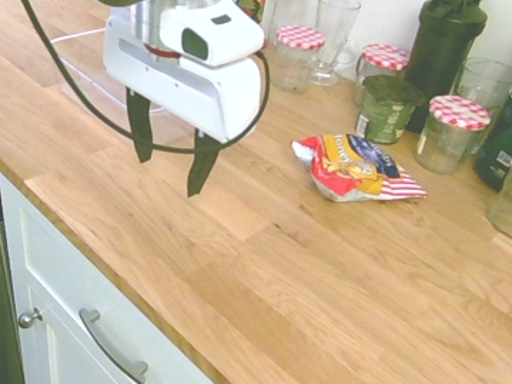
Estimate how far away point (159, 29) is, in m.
0.505
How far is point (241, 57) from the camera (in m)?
0.499
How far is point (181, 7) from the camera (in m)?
0.492
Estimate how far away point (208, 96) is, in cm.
52.4
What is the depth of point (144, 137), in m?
0.653
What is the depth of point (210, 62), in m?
0.485
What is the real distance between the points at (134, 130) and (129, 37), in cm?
11.3
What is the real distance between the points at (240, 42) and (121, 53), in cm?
16.0
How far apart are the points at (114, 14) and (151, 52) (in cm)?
7.9
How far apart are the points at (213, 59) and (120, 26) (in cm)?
14.7
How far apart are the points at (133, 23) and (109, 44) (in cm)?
9.0
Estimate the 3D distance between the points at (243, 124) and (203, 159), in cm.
7.4
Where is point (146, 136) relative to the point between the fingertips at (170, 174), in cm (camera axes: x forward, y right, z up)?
0.1, -2.8, 4.5
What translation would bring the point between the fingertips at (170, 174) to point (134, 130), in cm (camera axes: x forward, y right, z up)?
-0.2, -4.1, 5.1
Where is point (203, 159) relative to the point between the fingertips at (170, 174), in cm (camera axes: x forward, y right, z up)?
-6.9, 3.6, 1.5
